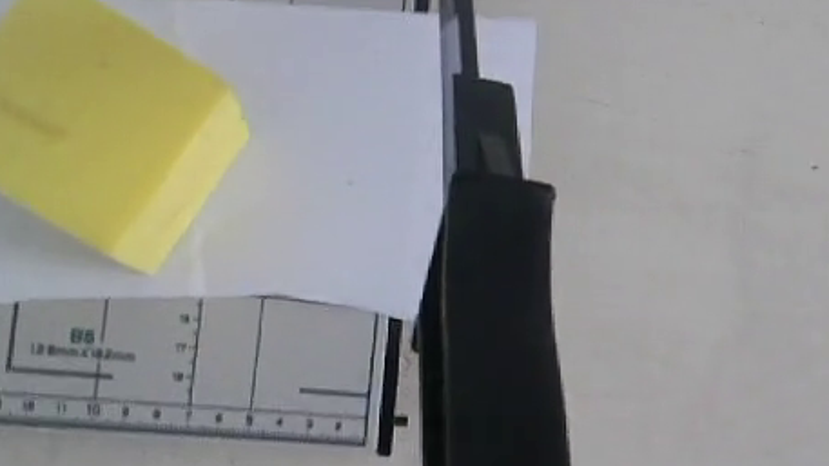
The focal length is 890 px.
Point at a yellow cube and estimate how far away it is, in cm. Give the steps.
Position in the image: (77, 113)
Edge pixels: (34, 213), (149, 35)
Size in the image = √((149 - 34)² + (213 - 35)²) = 212 px
True size ≈ 5.8 cm
Distance = focal length × true size / size in the image = 890 × 5.8 / 212 = 24.3 cm
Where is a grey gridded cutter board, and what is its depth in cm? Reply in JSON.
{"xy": [271, 367], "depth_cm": 30.8}
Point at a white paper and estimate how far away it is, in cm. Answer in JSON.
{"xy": [327, 211], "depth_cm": 31.3}
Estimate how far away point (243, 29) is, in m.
0.311
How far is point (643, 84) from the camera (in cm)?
37.4
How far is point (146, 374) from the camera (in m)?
0.301
